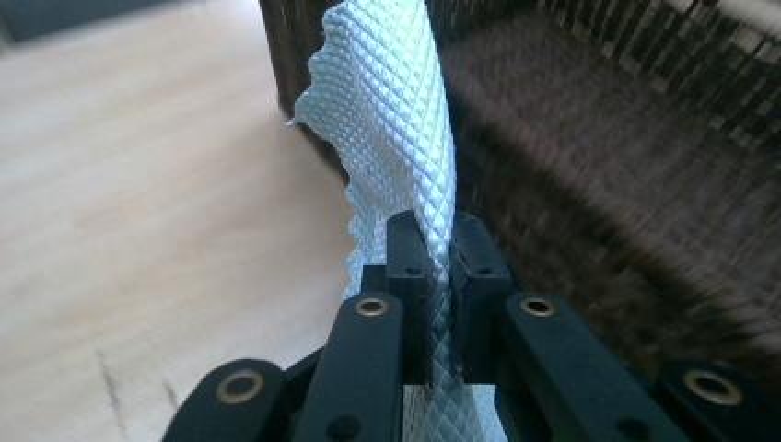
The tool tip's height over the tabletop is 0.10 m.
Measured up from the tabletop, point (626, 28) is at 0.03 m.
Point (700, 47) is 0.05 m above the tabletop.
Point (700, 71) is 0.03 m above the tabletop.
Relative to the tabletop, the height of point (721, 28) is 0.06 m.
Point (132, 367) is 0.00 m above the tabletop.
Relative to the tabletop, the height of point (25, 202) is 0.00 m.
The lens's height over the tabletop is 0.20 m.
